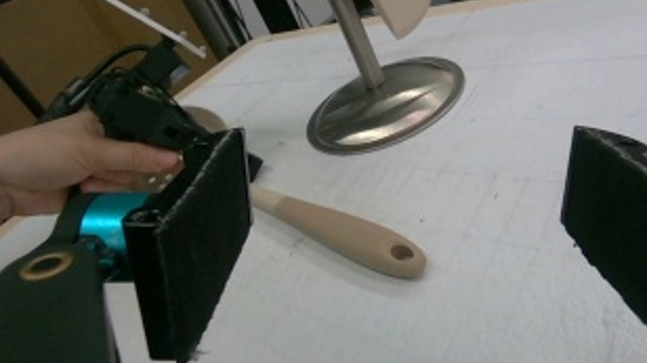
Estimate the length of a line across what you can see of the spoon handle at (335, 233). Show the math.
True size ≈ 2.1 cm
Opposite edges: (330, 248), (344, 213)
Apparent size = √((344 − 330)² + (248 − 213)²) = 38 px
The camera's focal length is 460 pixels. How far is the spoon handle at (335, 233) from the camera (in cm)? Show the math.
Depth = focal length × true size / apparent size = 460 × 2.1 / 38 = 25.4 cm
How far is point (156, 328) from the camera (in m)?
0.069
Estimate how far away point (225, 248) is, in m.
0.087
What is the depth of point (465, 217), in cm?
25.5
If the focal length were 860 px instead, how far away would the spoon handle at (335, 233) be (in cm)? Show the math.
Depth = focal length × true size / apparent size = 860 × 2.1 / 38 = 47.5 cm
